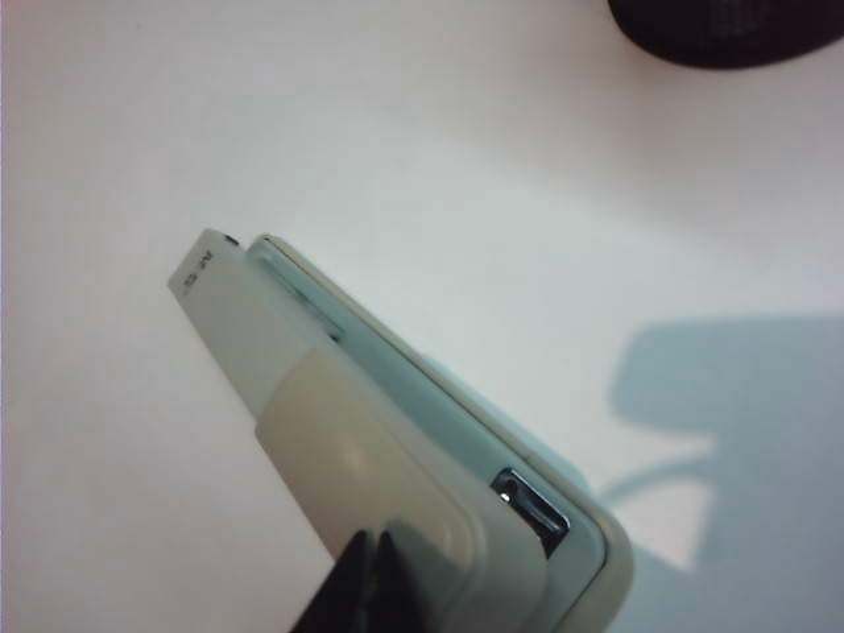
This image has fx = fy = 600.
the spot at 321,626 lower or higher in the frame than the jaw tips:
Lower.
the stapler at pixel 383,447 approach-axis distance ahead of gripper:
1.1 in.
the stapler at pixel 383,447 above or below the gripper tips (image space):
Above.
